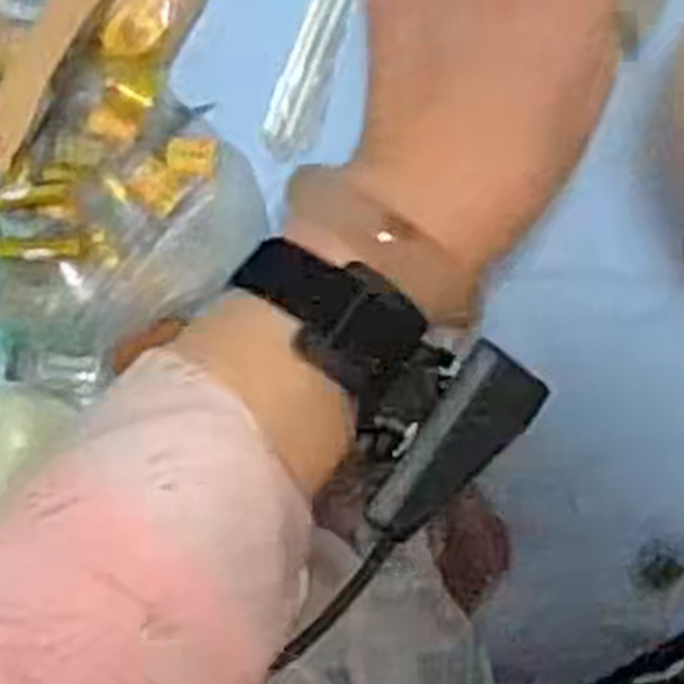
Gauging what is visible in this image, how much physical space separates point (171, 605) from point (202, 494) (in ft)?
0.102

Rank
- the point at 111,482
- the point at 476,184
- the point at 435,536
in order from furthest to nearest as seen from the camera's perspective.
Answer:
the point at 435,536, the point at 476,184, the point at 111,482

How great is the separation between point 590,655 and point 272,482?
20.4cm

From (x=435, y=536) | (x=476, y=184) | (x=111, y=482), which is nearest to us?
(x=111, y=482)

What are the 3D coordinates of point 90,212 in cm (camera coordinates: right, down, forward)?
(-10.7, -5.5, 52.9)

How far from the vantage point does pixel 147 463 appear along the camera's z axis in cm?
35.4

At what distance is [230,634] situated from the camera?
14.36 inches

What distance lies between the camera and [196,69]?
52.7cm

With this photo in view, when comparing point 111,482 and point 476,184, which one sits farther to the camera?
point 476,184

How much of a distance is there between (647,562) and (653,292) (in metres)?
0.109

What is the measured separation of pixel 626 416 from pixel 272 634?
201mm

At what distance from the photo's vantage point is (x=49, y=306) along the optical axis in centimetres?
52.0

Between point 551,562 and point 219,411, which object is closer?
point 219,411

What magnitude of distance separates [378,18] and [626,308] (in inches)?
6.46

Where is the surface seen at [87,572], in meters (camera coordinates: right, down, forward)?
(-0.069, 0.062, 0.343)

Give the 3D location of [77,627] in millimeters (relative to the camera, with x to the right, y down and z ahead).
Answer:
(-70, 76, 337)

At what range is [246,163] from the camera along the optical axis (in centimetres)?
51.9

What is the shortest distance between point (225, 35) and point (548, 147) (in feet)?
0.566

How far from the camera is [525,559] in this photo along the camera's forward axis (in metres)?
0.510

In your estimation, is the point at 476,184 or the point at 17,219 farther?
the point at 17,219

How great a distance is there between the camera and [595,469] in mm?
514

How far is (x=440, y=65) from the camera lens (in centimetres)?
41.8

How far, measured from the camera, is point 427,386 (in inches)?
15.75
